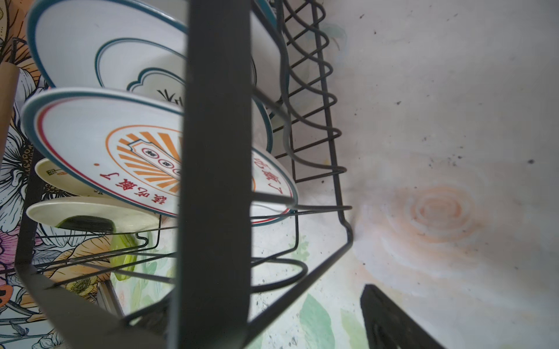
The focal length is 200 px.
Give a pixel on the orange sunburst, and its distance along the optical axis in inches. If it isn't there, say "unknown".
(129, 159), 5.7 inches
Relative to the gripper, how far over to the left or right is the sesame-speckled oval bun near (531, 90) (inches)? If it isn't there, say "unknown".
unknown
